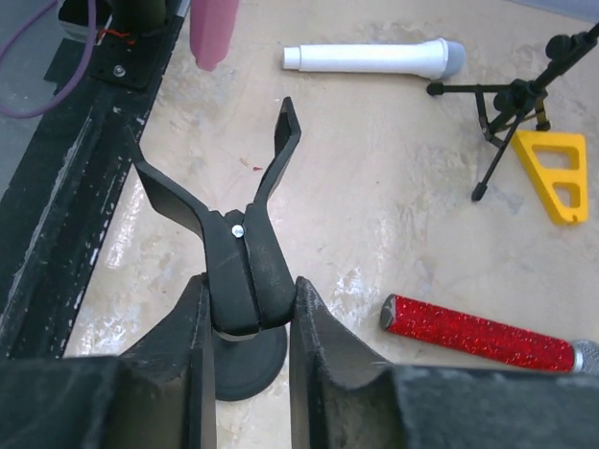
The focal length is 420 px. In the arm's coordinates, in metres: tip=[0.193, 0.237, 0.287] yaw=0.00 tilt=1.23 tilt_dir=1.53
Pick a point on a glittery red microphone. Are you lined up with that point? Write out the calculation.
Glittery red microphone: at (418, 320)
Going straight down, the gripper lands at: (254, 309)
Offset right in the image ≈ 0.188 m
Offset up in the image ≈ 0.052 m, ignoring height (the point only appears below the landing spot because of the viewpoint)
Image right, in the arm's axes = (cos(yaw), sin(yaw)) = (cos(0.00), sin(0.00)) = (1.000, 0.000)
Image up, in the arm's axes = (-sin(yaw), cos(yaw)) = (0.000, 1.000)
Move = offset right · image right + offset up · image up = 0.188 · (1.000, 0.000) + 0.052 · (0.000, 1.000) = (0.188, 0.052) m
New position = tip + move = (0.193, 0.237) + (0.188, 0.052) = (0.381, 0.289) m
Distance to move = √(0.188² + 0.052²) = 0.195 m
Lined up (within 0.02 m)? 0.195 ≥ 0.02, so no
